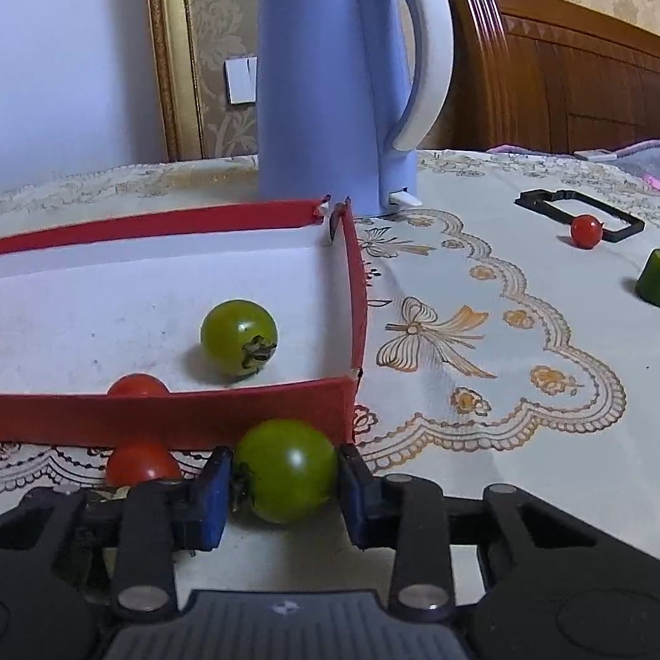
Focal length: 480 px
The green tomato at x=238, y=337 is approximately 3.3 cm in width.
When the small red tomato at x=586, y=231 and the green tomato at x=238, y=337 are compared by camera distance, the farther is the small red tomato.
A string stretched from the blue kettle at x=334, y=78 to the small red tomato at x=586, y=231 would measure 23.1 cm.
